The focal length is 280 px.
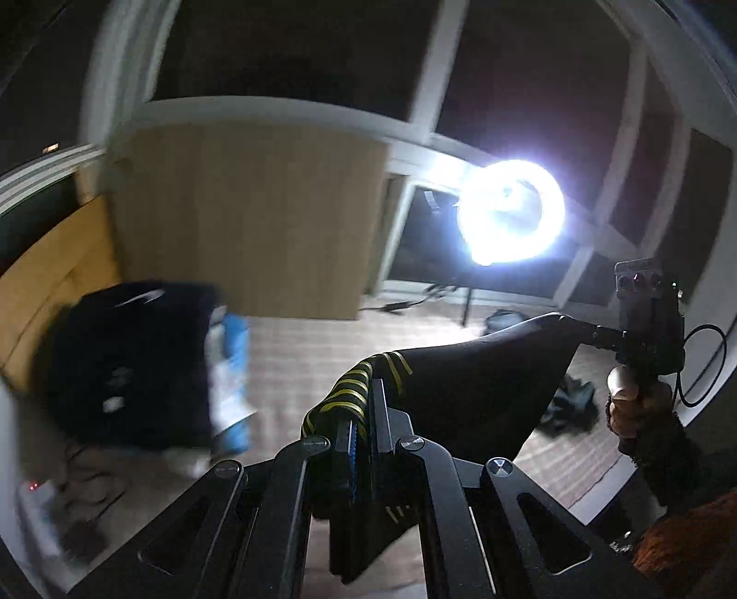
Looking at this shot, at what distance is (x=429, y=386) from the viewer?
0.14 m

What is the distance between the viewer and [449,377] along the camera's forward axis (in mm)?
137

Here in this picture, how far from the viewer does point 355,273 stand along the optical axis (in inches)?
23.88

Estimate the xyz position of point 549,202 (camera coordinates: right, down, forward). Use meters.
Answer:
(0.482, -0.273, 0.586)

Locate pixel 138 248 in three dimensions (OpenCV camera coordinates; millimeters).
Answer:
(-472, -126, 447)

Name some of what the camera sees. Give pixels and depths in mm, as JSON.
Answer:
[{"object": "black yellow-striped garment", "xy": [469, 392], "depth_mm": 137}]

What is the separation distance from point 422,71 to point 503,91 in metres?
0.22

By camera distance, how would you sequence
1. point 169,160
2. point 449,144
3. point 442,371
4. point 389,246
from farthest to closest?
1. point 389,246
2. point 449,144
3. point 169,160
4. point 442,371

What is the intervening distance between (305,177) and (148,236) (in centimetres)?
34.8

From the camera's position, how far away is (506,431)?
0.450ft

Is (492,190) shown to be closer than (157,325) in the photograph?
No

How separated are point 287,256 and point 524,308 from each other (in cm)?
81.6

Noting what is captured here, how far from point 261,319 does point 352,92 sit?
1.709 feet

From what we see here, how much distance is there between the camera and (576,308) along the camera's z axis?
94.5 centimetres

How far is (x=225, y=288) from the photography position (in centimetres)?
53.7

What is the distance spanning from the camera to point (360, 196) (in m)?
0.52

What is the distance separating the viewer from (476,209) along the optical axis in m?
0.61

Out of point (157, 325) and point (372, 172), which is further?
point (372, 172)
